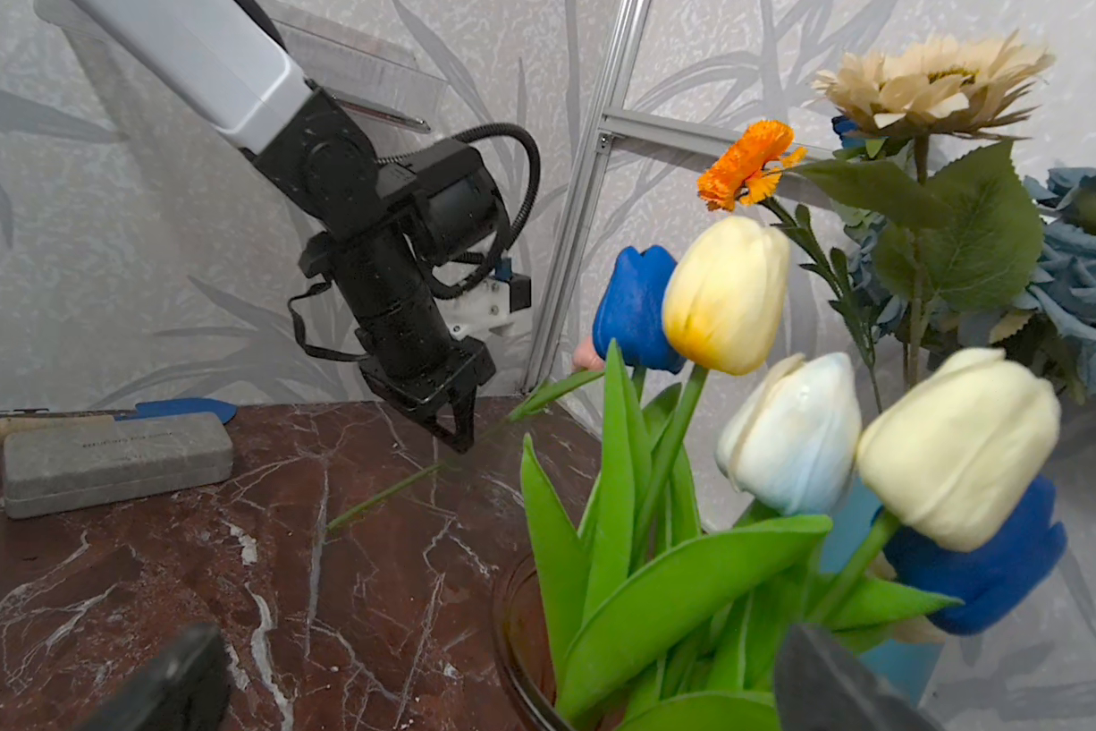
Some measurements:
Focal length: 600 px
- To push the grey block at pixel [72, 466] away from the blue tulip at pixel [627, 317], should I put my hand on the left or right side of the grey block at pixel [72, 466], as seen from the camera?
- right
- Looking at a see-through print of this image from behind, is the blue tulip at pixel [627, 317] to the left or right of the grey block at pixel [72, 466]?
- left
- With x growing to the right, is centre_x minus the yellow tulip at pixel [722, 310]'s x less than zero?
- yes
- Which would take more copies to span the length of a table: the grey block at pixel [72, 466] or the yellow tulip at pixel [722, 310]?
- the yellow tulip
- If the grey block at pixel [72, 466] were laid flat and centered on top of the yellow tulip at pixel [722, 310], would it overhang the edges?
- yes
